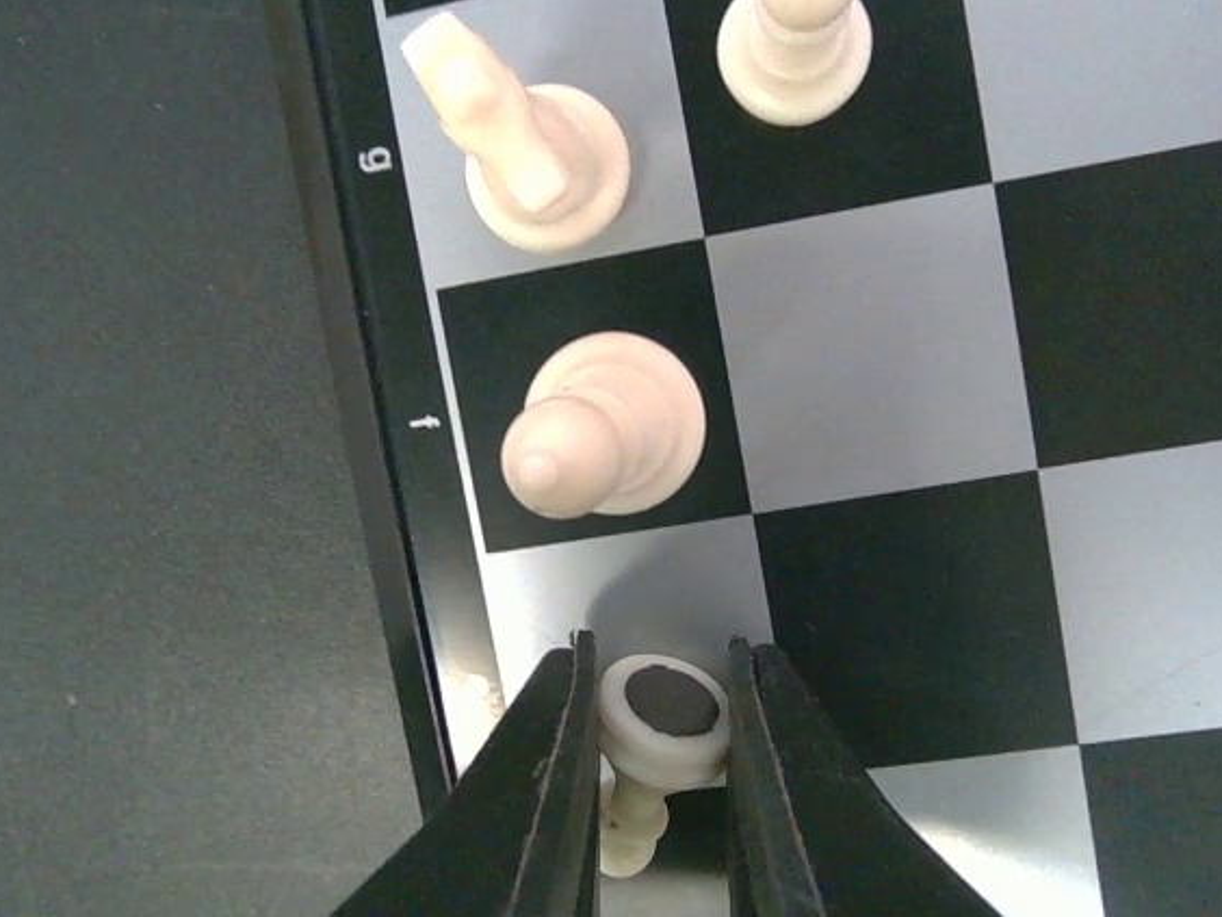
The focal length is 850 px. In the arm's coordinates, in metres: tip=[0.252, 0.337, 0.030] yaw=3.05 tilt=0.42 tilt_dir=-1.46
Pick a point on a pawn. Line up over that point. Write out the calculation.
Pawn: at (798, 29)
Spot straight below the gripper: (661, 694)
Offset right in the image: about 0.013 m
Offset up in the image: about 0.066 m
Image right, in the arm's axes = (cos(yaw), sin(yaw)) = (cos(3.05), sin(3.05)) = (-0.996, 0.091)
Image up, in the arm's axes = (-sin(yaw), cos(yaw)) = (-0.091, -0.996)
Move = offset right * image right + offset up * image up = 0.013 * (-0.996, 0.091) + 0.066 * (-0.091, -0.996) = (-0.019, -0.065) m
New position = tip + move = (0.252, 0.337) + (-0.019, -0.065) = (0.233, 0.272) m
Distance to move = sqrt((-0.019)^2 + (-0.065)^2) = 0.068 m
Lined up already (within 0.02 m)? 0.068 >= 0.02, so no
